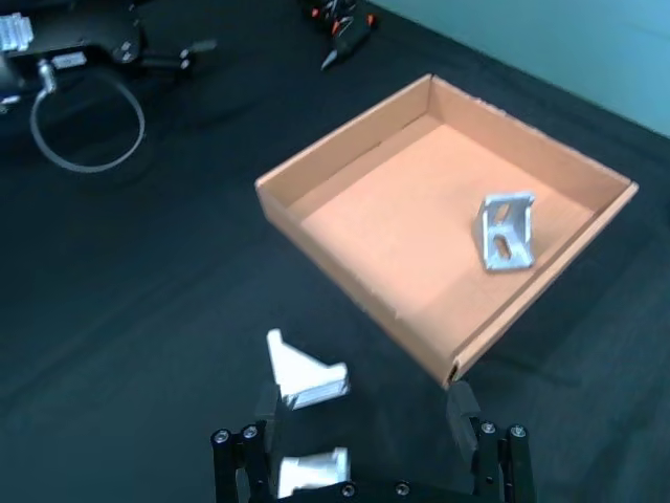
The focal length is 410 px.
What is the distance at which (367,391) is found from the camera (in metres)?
0.263

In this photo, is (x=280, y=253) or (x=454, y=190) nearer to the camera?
(x=280, y=253)

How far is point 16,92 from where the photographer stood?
321 mm

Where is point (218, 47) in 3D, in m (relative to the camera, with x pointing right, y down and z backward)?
(-0.143, -0.252, -0.504)

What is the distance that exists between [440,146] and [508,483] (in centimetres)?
31.5

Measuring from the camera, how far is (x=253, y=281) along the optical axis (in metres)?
0.313

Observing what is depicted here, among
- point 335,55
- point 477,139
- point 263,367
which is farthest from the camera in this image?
point 335,55

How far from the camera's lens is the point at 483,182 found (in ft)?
1.167

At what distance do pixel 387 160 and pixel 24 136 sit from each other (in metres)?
0.377

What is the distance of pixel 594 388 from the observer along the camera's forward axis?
10.09 inches

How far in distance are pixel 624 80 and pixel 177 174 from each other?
26.01 inches

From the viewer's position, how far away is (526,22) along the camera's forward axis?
2.247ft

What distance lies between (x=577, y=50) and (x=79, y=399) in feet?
2.593

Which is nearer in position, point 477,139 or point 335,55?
point 477,139

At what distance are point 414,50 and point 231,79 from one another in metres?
0.213

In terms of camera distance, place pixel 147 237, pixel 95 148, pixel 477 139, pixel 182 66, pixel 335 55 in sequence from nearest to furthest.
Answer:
pixel 182 66 → pixel 147 237 → pixel 477 139 → pixel 95 148 → pixel 335 55

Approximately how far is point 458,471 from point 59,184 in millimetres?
407

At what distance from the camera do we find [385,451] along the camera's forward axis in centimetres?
24.2

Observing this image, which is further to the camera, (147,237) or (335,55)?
(335,55)

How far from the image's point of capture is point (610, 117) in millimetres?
394

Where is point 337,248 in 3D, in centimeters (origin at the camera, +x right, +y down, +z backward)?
(0.3, -0.3, -32.4)

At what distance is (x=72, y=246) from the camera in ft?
1.119

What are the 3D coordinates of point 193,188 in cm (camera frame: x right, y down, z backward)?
(-12.8, -5.8, -37.2)
